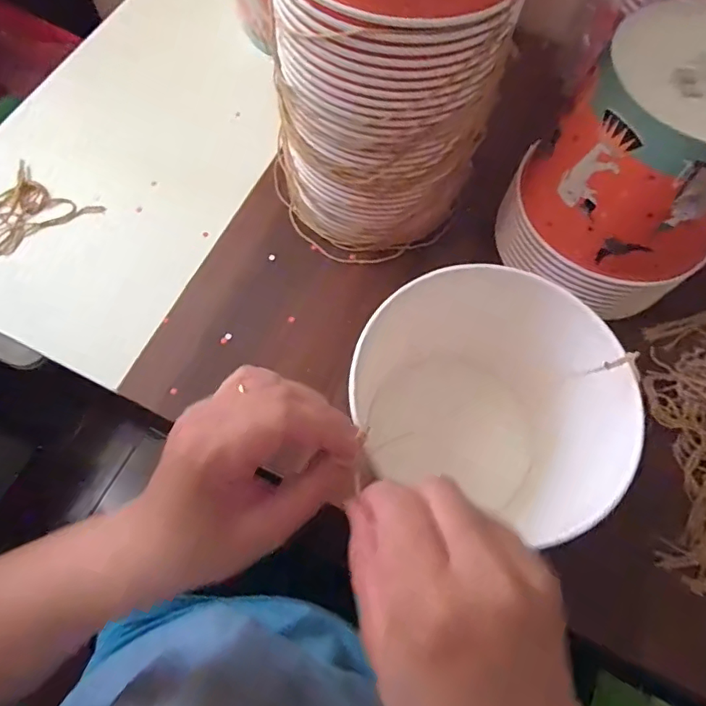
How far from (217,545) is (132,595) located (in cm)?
5.4

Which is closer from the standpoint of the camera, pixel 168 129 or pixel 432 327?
pixel 432 327

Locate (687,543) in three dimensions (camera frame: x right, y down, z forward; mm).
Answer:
(249, 137, 413)

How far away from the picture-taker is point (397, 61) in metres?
0.29

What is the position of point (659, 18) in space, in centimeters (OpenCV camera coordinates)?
(20.0, -22.2, 32.2)

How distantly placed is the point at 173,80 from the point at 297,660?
2.078ft

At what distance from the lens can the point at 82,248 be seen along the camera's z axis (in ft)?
1.61

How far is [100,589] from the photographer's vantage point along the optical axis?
26.1cm

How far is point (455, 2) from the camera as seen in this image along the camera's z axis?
26.5 centimetres

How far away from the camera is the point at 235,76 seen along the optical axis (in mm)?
649

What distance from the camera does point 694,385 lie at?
0.43 meters

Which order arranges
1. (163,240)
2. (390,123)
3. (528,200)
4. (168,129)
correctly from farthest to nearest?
1. (168,129)
2. (163,240)
3. (528,200)
4. (390,123)

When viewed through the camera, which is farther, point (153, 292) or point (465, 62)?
point (153, 292)

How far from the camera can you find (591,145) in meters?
0.34

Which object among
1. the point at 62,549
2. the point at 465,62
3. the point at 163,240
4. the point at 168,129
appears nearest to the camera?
the point at 62,549

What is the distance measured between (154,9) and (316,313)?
1.485ft

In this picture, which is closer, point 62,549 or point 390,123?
point 62,549

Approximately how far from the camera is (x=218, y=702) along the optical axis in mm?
328

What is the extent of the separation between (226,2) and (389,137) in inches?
17.38

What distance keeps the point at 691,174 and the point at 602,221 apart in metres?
0.06

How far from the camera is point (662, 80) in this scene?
0.31 meters

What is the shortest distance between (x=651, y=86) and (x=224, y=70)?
1.746ft

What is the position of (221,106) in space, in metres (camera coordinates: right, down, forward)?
(-0.178, -0.336, 0.655)
